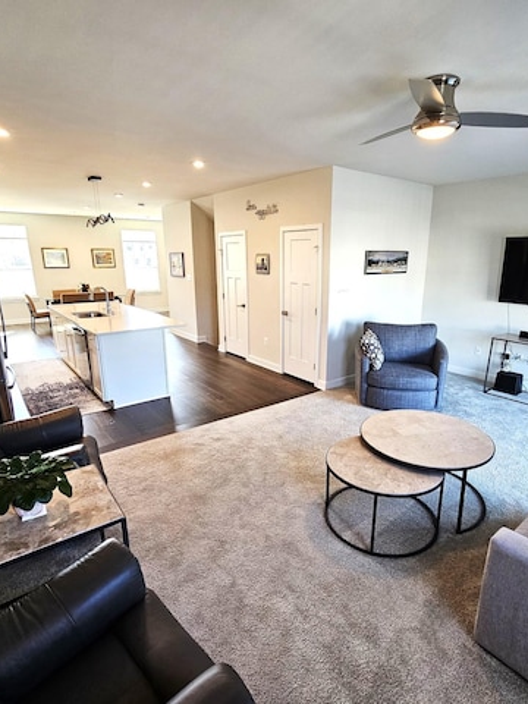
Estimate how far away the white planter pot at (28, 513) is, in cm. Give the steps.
Edges: (15, 512), (47, 504)
Actual size: about 14.5 cm
Size in the image = sqrt((47 - 15)^2 + (512 - 504)^2) = 33 px
Focal length: about 370 px
Distance from the camera = focal length * actual size / size in the image = 370 * 14.5 / 33 = 162.6 cm
